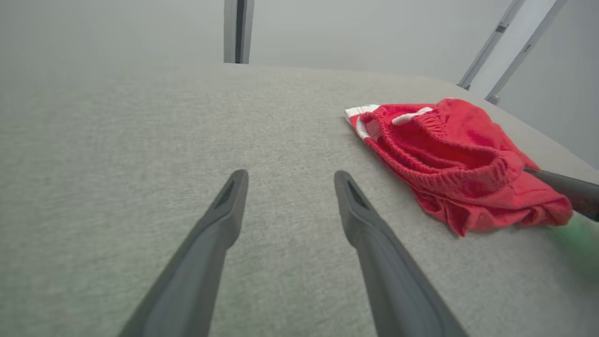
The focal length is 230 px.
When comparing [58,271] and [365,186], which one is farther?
[365,186]

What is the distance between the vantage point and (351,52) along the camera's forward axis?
740 millimetres

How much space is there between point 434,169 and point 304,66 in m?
0.630

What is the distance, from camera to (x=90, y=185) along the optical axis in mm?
132

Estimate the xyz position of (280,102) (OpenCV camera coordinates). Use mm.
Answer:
(-20, -65, 248)

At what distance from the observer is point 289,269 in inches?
4.79

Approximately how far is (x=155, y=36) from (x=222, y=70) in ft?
1.212

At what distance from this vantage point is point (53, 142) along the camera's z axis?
5.98 inches

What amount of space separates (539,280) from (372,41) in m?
0.761

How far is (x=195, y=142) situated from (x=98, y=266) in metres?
0.099

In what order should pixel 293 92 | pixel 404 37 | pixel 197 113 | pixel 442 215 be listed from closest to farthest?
pixel 442 215 → pixel 197 113 → pixel 293 92 → pixel 404 37

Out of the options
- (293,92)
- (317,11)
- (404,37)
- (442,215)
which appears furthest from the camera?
(404,37)

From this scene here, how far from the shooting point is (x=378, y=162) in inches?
7.92

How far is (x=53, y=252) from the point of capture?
4.06 inches

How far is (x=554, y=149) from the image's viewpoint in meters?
0.335

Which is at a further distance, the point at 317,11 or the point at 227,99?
the point at 317,11

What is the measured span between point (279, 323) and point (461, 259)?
12.7 centimetres

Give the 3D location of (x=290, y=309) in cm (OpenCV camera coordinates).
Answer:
(-0.4, 7.1, 10.9)

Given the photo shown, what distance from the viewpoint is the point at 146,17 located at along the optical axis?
18.99 inches

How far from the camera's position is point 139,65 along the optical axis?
255 millimetres

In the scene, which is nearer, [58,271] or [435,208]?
[58,271]

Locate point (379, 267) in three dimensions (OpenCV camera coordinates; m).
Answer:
(0.022, 0.030, 0.063)

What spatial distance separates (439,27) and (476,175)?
35.30 inches
